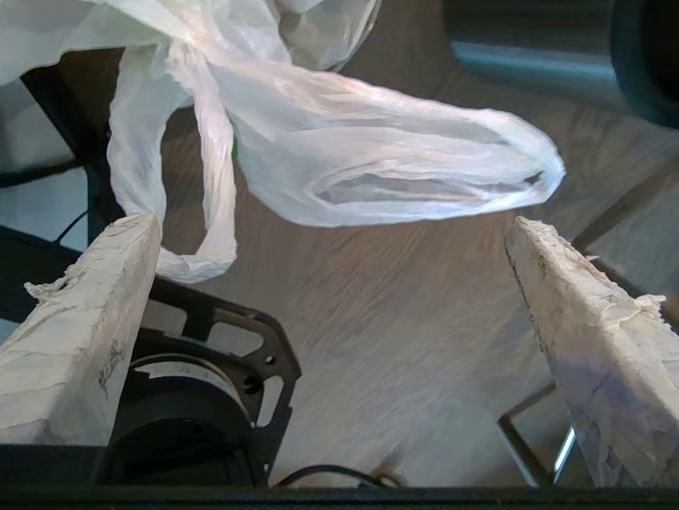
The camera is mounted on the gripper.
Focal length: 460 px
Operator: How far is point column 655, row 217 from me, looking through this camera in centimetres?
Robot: 87.4 centimetres
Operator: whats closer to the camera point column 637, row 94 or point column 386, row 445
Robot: point column 637, row 94
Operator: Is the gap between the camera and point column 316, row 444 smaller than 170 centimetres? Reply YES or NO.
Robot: YES
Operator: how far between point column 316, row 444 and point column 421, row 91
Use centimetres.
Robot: 80.8 centimetres
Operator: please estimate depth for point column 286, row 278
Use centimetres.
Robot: 83.2 centimetres
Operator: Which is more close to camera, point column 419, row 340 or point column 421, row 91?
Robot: point column 421, row 91
